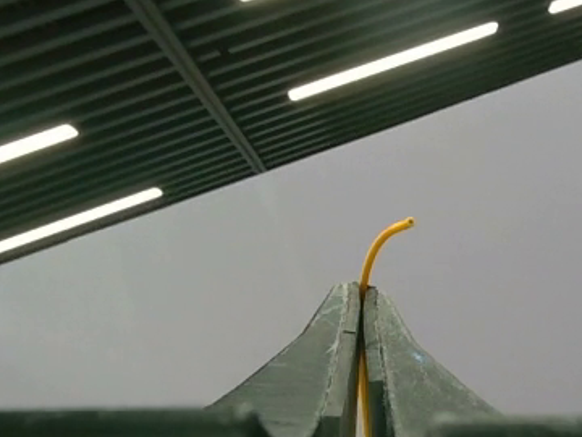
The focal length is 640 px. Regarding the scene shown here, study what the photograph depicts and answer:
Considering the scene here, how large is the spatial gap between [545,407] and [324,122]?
3053mm

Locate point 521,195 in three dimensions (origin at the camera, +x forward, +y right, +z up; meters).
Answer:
(0.707, 0.266, 0.027)

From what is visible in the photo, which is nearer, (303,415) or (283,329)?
(303,415)

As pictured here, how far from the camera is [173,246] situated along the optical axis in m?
0.741

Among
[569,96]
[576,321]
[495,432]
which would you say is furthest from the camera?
[569,96]

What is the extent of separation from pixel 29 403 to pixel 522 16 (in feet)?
10.279

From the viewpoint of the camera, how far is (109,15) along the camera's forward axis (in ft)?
7.735

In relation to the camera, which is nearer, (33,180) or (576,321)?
(576,321)

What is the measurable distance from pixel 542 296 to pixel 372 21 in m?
2.405

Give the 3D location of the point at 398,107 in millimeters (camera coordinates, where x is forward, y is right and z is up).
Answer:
(3742, 644, 660)

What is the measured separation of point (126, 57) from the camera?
102.28 inches

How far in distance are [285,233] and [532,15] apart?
2976 mm

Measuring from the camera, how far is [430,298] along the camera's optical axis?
2.284ft

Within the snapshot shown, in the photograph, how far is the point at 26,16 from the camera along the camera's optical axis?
2.210m

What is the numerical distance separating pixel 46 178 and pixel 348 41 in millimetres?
1591

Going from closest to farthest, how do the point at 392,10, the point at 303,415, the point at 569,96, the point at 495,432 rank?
the point at 495,432 < the point at 303,415 < the point at 569,96 < the point at 392,10

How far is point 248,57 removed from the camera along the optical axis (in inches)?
111.23

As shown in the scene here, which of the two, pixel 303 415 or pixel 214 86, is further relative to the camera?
pixel 214 86

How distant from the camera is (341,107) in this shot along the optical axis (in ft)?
11.620

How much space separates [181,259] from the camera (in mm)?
737

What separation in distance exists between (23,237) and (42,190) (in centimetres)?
51.9

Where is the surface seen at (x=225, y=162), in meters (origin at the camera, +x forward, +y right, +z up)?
(3.636, -0.357, 0.313)

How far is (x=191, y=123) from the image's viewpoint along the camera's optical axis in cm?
316.4
